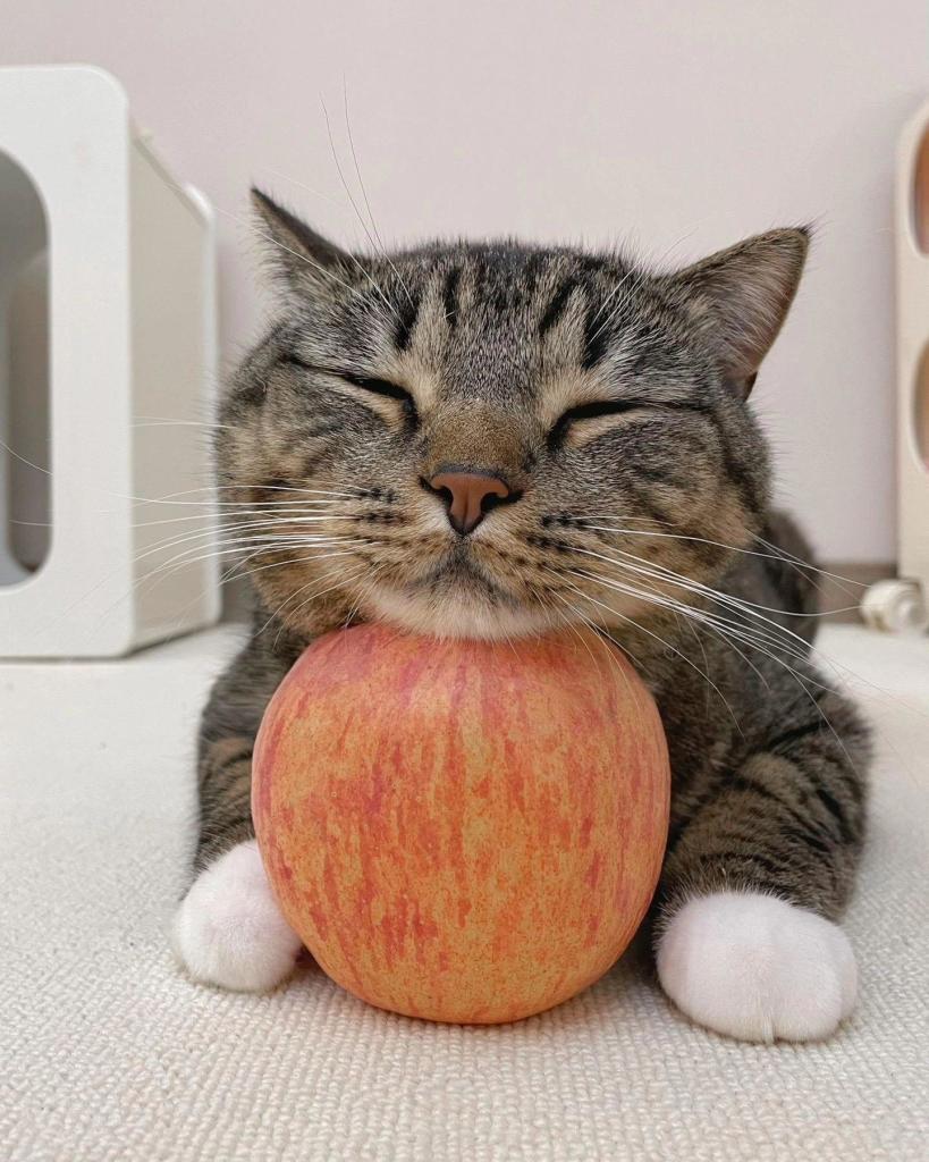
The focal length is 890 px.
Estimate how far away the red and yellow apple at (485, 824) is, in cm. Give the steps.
Edges: (251, 809), (669, 809)
True size ≈ 8.2 cm
Size in pixels = 669 − 251 = 418 px
Distance = focal length × true size ÷ size in pixels = 890 × 8.2 ÷ 418 = 17.5 cm
